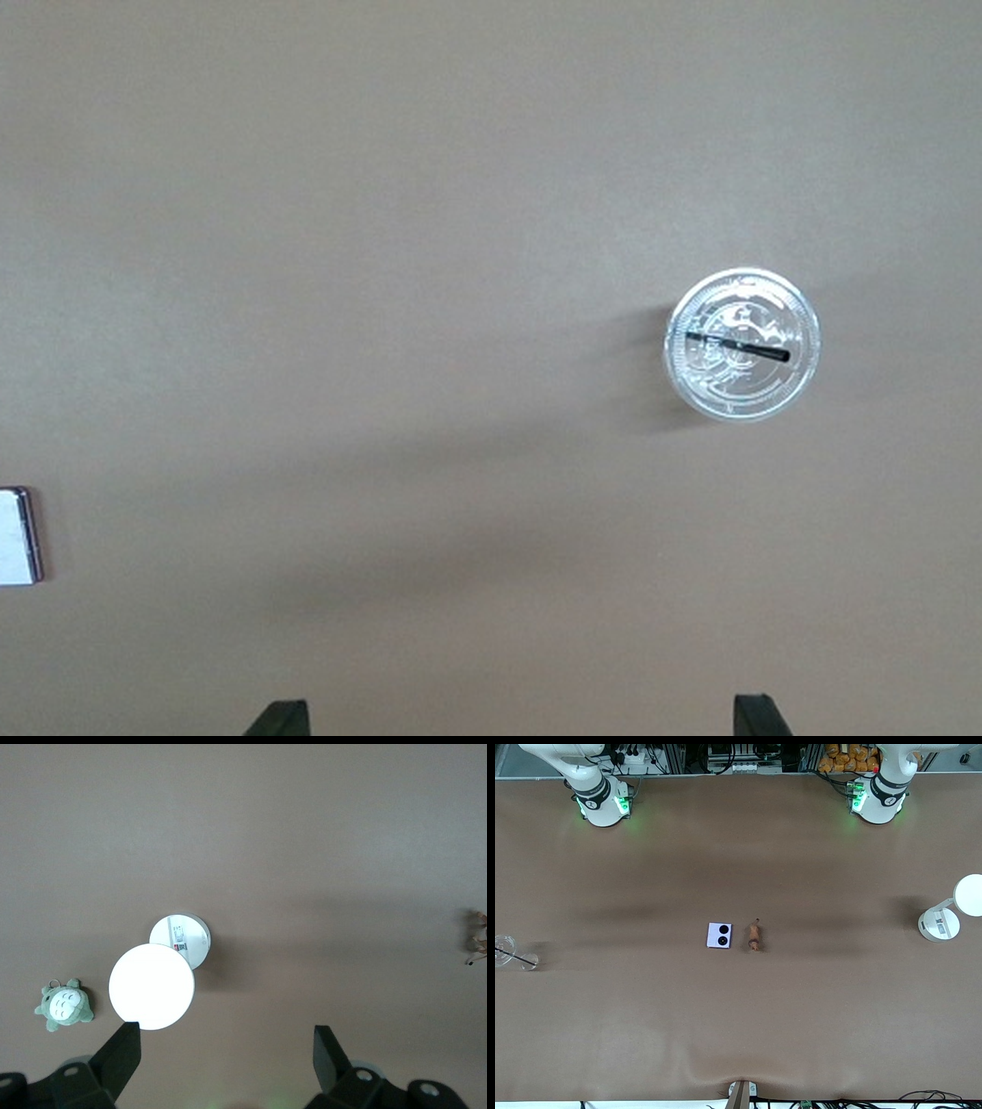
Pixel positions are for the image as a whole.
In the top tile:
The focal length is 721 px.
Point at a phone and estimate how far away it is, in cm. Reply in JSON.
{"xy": [4, 537], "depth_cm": 61.0}
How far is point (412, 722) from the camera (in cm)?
65.4
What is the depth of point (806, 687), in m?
0.642
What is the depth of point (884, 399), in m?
0.597
